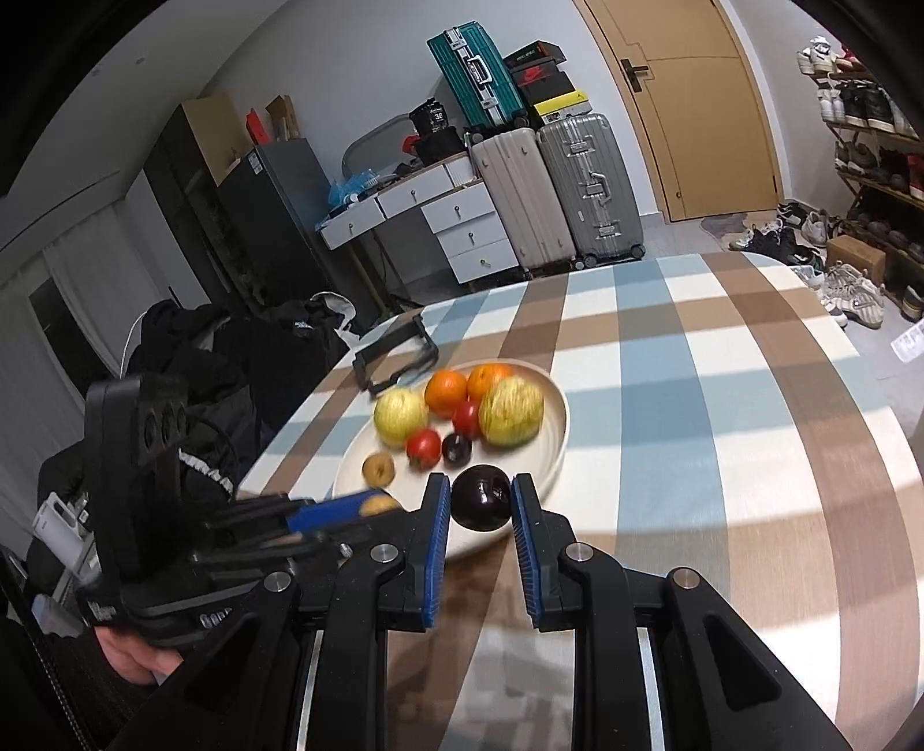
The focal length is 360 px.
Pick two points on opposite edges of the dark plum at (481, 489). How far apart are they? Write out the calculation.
Physical size ≈ 2.5 cm
Edge pixels: (481, 464), (481, 532)
Size in pixels = 532 − 464 = 68 px
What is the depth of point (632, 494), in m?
0.193
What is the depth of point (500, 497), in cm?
11.9
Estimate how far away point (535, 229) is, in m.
1.529
